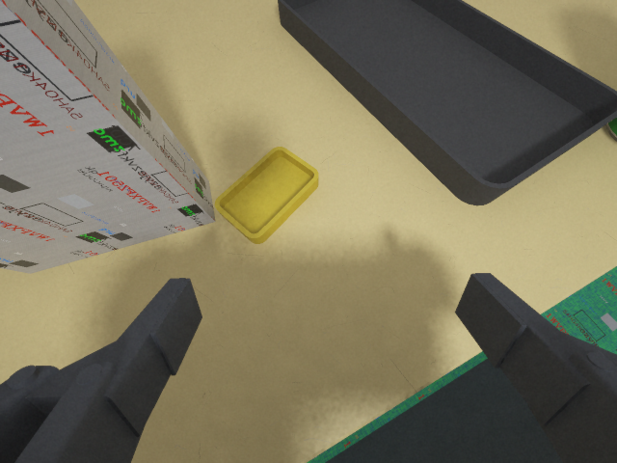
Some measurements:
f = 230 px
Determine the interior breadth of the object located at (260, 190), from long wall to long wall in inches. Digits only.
1.5
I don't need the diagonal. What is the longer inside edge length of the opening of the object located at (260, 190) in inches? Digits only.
2.5
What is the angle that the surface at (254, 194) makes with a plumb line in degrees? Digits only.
90
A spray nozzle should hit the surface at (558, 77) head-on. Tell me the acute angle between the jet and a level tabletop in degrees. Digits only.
0
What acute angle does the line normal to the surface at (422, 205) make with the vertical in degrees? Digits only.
0
